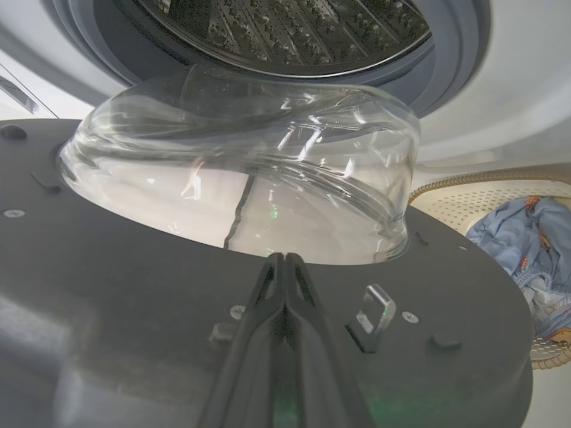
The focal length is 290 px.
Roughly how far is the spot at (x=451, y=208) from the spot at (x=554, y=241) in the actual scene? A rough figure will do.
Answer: Just about 161 mm.
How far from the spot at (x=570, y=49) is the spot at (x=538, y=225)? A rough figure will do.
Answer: The distance is about 316 mm.
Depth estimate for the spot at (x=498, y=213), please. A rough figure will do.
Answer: 474 mm, roughly.
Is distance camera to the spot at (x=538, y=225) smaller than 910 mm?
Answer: Yes
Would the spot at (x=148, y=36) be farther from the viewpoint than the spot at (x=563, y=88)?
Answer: Yes
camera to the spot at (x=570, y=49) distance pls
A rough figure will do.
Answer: The camera is 160 mm from the spot at (x=570, y=49).
